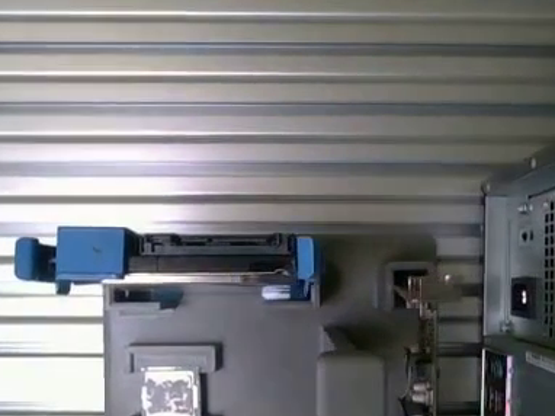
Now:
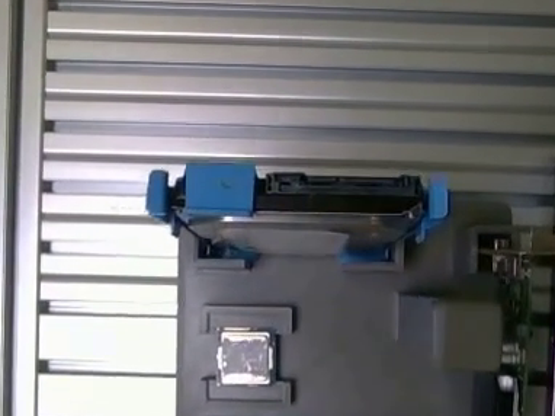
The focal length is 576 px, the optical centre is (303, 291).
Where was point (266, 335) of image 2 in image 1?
[190, 374]
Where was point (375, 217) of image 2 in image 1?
[249, 276]
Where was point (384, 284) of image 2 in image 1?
[309, 318]
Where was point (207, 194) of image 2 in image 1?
[77, 258]
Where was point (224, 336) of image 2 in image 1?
[148, 376]
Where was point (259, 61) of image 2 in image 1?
[180, 99]
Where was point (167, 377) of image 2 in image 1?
[98, 415]
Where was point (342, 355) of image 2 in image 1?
[268, 391]
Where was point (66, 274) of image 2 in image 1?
out of view
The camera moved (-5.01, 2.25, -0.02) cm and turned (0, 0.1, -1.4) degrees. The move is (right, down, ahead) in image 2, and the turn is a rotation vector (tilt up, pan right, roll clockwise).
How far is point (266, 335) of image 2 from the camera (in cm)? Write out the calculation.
Match in image 1: (190, 374)
Lens distortion: small
With the camera's turn undone = (190, 374) rotated by (0, -0.1, 1.4) degrees = (187, 371)
Parallax in x = 187 - 266 = -79 px
Pixels from centre = 187 - 303 = -116 px
Depth = (focal length · move right - pixels from centre · move ahead) / parallax = (576 · (-5.01) - (-116) · (-0.02)) / (-79) = (-2885.76 - 2.32) / (-79) = -2888.08 / (-79) = 36.6 cm
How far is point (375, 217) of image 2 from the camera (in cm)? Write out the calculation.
Match in image 1: (249, 276)
Lens distortion: small
With the camera's turn undone = (249, 276) rotated by (0, -0.1, 1.4) degrees = (248, 275)
Parallax in x = 248 - 375 = -127 px
Pixels from centre = 248 - 303 = -55 px
Depth = (focal length · move right - pixels from centre · move ahead) / parallax = (576 · (-5.01) - (-55) · (-0.02)) / (-127) = (-2885.76 - 1.1) / (-127) = -2886.86 / (-127) = 22.7 cm
